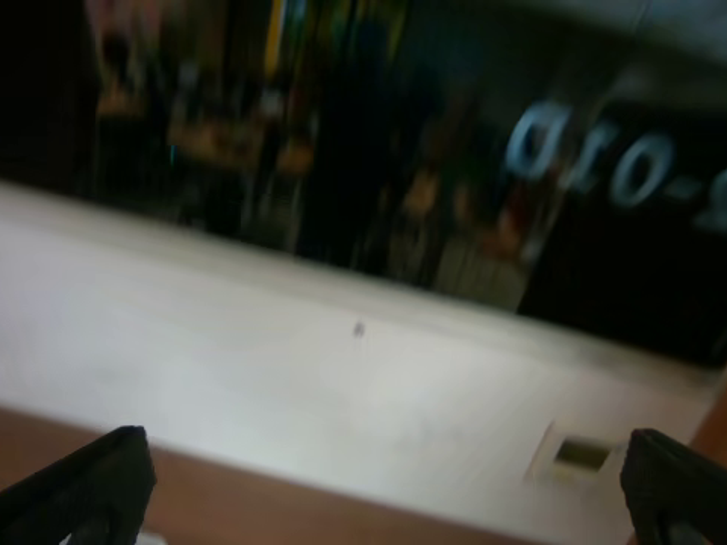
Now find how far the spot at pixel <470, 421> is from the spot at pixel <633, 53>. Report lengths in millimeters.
567 mm
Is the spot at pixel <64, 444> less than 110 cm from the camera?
yes
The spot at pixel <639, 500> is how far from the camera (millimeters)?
87 mm
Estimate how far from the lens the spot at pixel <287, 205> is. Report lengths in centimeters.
69.4 cm
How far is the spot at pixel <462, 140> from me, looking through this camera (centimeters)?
63.1 cm
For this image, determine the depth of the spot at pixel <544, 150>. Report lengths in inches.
24.6 in
